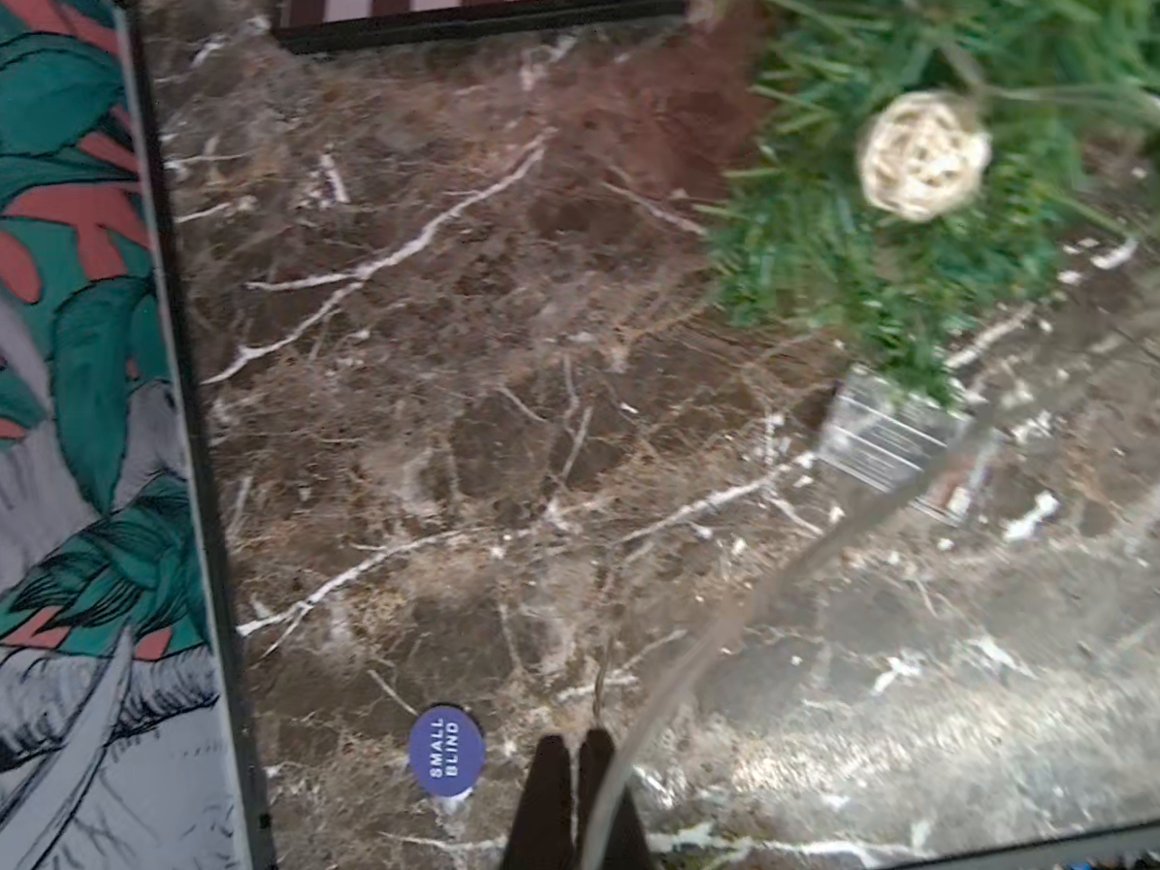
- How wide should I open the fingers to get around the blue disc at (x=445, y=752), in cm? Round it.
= 5
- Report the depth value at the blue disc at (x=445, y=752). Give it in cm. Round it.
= 39
